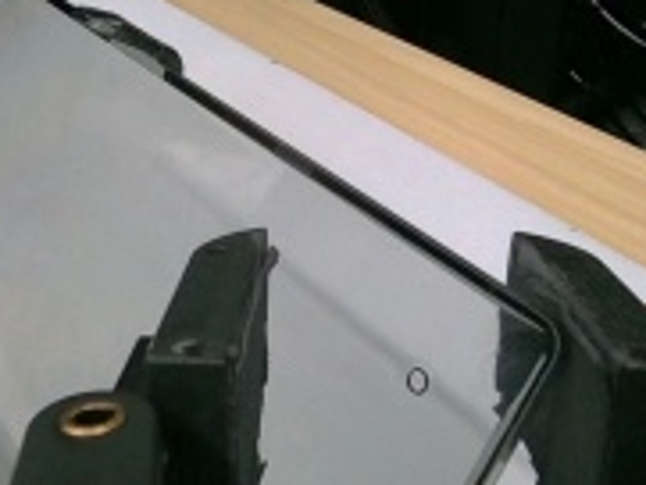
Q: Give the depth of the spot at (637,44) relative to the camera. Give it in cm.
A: Somewhere near 141.0 centimetres.
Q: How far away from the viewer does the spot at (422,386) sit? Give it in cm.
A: Its depth is about 8.7 centimetres.
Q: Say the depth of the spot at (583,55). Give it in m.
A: I'd say 1.402 metres.
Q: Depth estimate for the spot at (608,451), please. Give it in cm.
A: The camera is 7.3 centimetres from the spot at (608,451).
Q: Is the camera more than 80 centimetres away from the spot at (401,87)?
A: No
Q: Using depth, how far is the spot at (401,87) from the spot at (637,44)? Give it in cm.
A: 112.3 centimetres or so.
